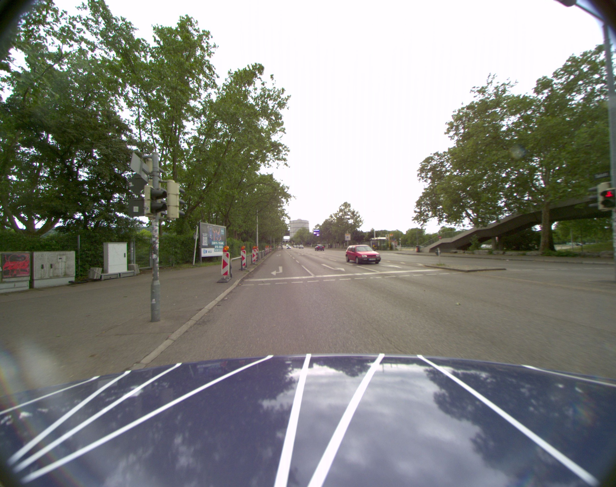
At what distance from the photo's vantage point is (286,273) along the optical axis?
526 inches

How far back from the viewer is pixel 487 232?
25.8 meters

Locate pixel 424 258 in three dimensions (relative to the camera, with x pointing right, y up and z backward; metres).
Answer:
(12.36, -1.33, -23.26)

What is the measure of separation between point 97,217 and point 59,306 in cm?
823

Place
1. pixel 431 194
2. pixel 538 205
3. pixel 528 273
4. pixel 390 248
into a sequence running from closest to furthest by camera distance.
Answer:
pixel 528 273
pixel 538 205
pixel 431 194
pixel 390 248

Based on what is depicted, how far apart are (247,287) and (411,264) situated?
1252 centimetres

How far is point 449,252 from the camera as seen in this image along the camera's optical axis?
3029 cm

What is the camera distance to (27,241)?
937cm

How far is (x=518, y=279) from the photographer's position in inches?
343

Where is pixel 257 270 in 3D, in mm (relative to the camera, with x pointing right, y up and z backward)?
(-3666, -1764, -15374)

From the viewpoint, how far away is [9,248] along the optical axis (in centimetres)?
907

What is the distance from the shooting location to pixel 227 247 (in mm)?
24481

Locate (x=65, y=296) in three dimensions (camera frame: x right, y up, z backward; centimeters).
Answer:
(-851, -177, -757)

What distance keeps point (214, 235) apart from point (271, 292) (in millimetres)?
12845

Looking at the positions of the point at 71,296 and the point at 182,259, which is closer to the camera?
the point at 71,296

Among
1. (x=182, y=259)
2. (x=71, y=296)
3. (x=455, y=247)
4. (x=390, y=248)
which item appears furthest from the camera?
(x=390, y=248)

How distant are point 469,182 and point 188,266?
2687cm

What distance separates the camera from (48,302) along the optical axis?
6880 mm

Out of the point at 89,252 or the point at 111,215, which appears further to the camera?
the point at 111,215

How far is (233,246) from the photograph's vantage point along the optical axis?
26.4 metres

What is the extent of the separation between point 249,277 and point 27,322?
7897 mm

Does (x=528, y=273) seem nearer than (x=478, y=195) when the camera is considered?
Yes

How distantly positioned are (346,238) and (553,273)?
159 feet
